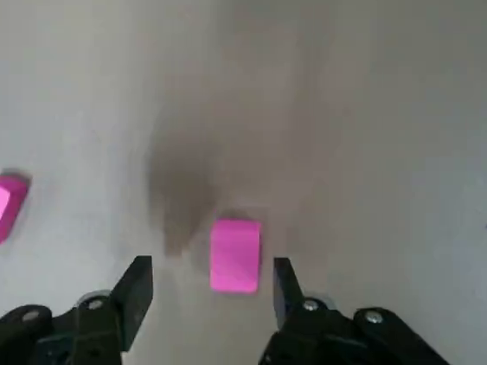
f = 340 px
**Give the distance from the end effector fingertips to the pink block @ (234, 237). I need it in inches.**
0.8in

